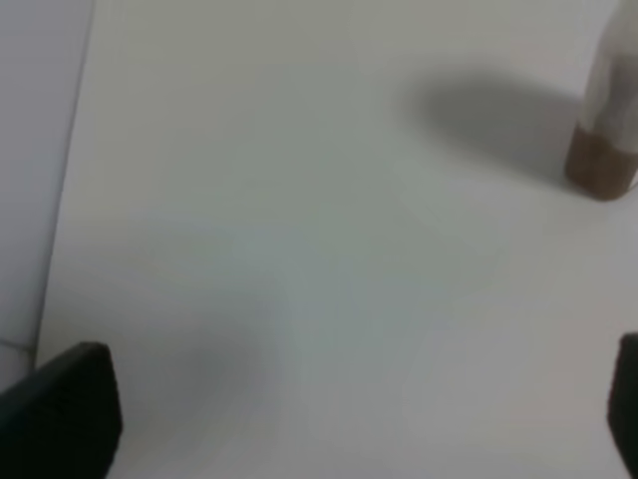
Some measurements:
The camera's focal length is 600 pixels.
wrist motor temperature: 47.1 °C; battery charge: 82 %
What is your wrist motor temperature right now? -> My wrist motor temperature is 47.1 °C.
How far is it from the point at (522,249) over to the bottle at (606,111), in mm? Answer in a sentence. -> Between the point at (522,249) and the bottle at (606,111), the distance is 90 millimetres.
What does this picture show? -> It shows a blurry view of a pale, mostly bare surface, with a container that is clear or whitish above and brown below at the right edge, and dark gripper tips in the lower corners.
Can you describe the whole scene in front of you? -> You are looking at a plain, pale surface that fills most of the view, with a light grey area beyond its edge on the left. A container with a brown lower part is partly cut off at the upper right, and a soft shadow stretches to its left. The dark tips of your gripper show in the two lower corners, and the image is somewhat blurry.
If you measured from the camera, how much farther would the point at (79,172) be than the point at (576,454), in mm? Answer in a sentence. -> How much farther the point at (79,172) is than the point at (576,454) from the camera: 155 millimetres.
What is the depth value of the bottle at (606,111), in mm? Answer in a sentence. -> From the lens, the bottle at (606,111) is about 280 millimetres away.
